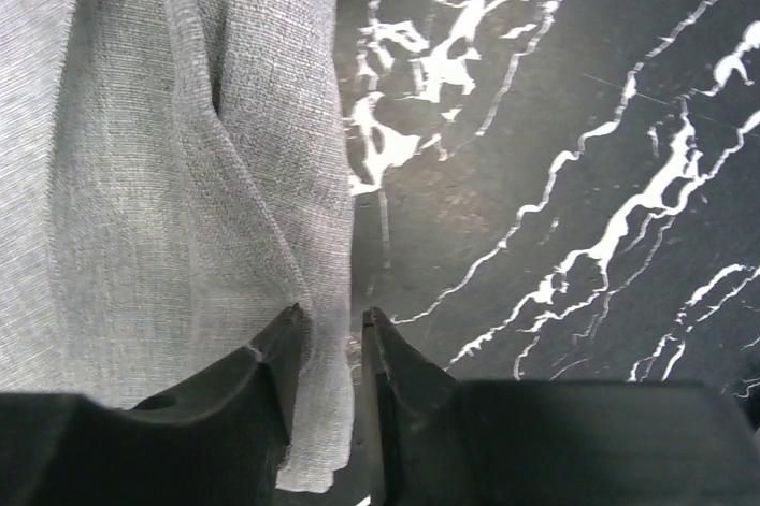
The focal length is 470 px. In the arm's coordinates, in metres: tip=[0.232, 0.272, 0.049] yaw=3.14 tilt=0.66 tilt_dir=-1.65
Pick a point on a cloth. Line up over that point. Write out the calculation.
Cloth: at (125, 198)
Going straight down, the gripper lands at: (326, 302)
Offset right in the image ≈ -0.069 m
Offset up in the image ≈ 0.037 m
Image right, in the arm's axes = (cos(yaw), sin(yaw)) = (cos(3.14), sin(3.14)) = (-1.000, 0.002)
Image up, in the arm's axes = (-sin(yaw), cos(yaw)) = (-0.002, -1.000)
Move = offset right × image right + offset up × image up = -0.069 × (-1.000, 0.002) + 0.037 × (-0.002, -1.000) = (0.069, -0.037) m
Goal = tip + move = (0.232, 0.272) + (0.069, -0.037) = (0.301, 0.235) m
Length of the move = √(0.069² + (-0.037)²) = 0.078 m
Lined up already (within 0.02 m)? 0.078 ≥ 0.02, so no
